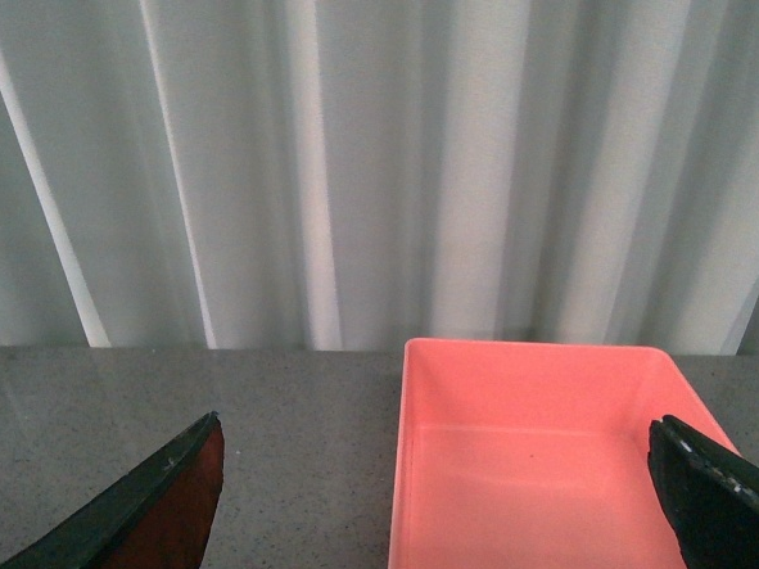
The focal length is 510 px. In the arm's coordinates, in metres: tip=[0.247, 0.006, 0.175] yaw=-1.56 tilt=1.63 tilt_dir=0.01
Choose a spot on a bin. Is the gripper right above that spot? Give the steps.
Bin: pixel (540, 387)
Spot straight below the gripper: below the image
Offset right in the image ~ 0.136 m
Offset up in the image ~ 0.333 m
Image right, in the arm's axes = (cos(yaw), sin(yaw)) = (cos(-1.56), sin(-1.56)) = (0.011, -1.000)
Image up, in the arm's axes = (-sin(yaw), cos(yaw)) = (1.000, 0.011)
Move = offset right * image right + offset up * image up = 0.136 * (0.011, -1.000) + 0.333 * (1.000, 0.011) = (0.334, -0.132) m
New position = tip + move = (0.247, 0.006) + (0.334, -0.132) = (0.581, -0.126) m
Distance to move = sqrt(0.334**2 + (-0.132)**2) = 0.359 m
Lined up (within 0.02 m)? 0.359 >= 0.02, so no
